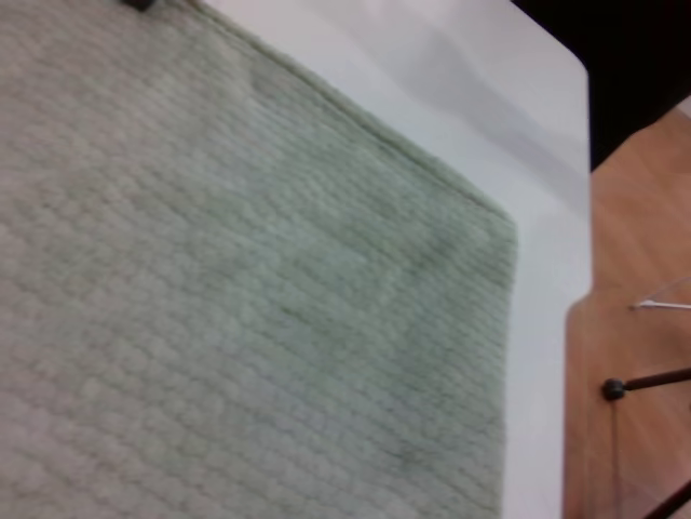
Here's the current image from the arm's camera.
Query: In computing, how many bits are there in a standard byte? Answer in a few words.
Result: Eight bits
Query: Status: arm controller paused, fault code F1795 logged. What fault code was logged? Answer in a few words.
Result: Fault code F1795
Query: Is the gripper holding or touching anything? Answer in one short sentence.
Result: No, the gripper doesn't appear to be holding or touching anything in view.
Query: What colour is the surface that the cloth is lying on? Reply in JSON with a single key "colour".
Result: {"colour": "white"}
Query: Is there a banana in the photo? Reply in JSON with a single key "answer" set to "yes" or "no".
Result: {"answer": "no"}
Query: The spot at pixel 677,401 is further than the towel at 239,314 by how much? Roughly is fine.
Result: 145 cm.
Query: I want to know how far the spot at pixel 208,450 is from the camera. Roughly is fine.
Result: 24 cm.
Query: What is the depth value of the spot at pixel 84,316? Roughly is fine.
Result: 24 cm.
